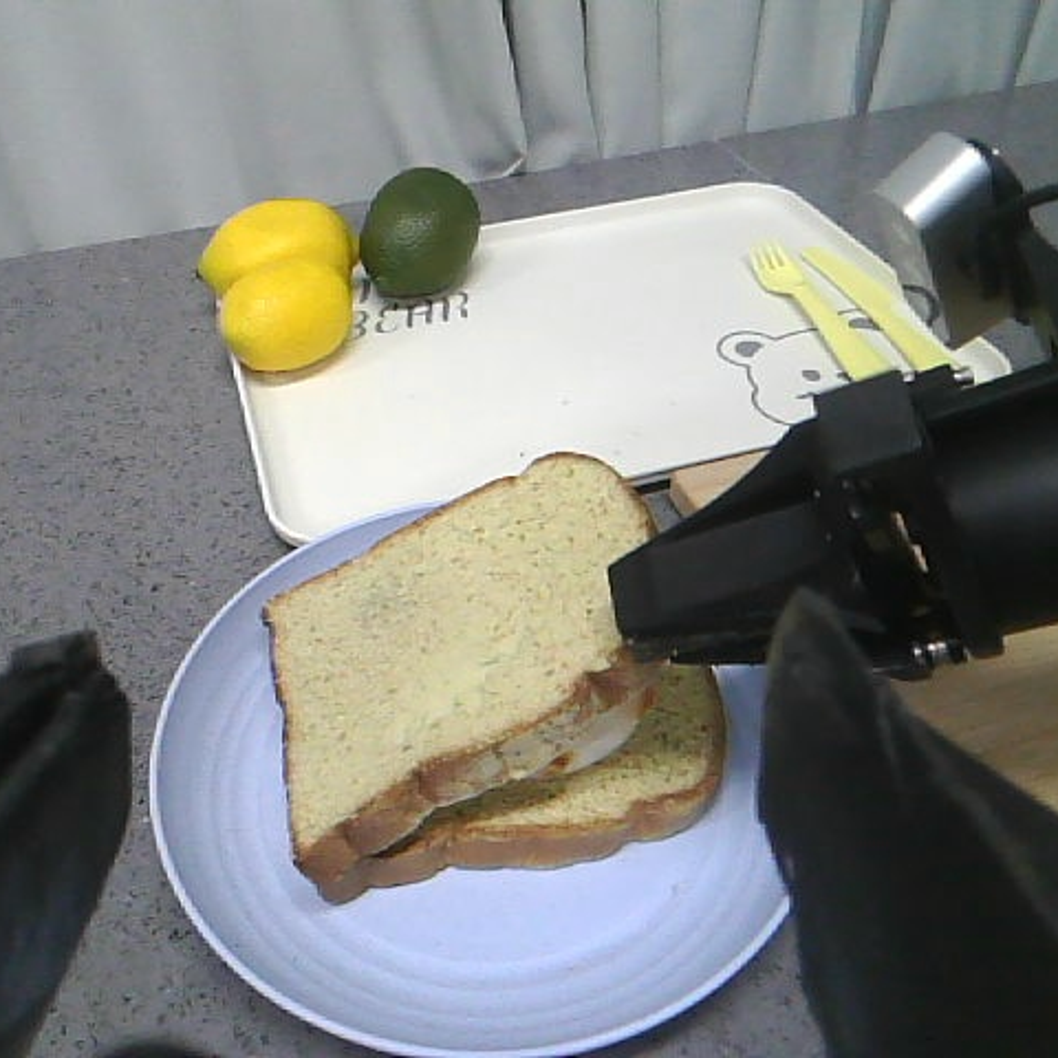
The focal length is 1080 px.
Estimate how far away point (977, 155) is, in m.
0.274
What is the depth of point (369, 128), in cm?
73.6
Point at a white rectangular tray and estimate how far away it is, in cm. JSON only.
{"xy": [611, 331], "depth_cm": 60.6}
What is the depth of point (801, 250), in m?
0.663
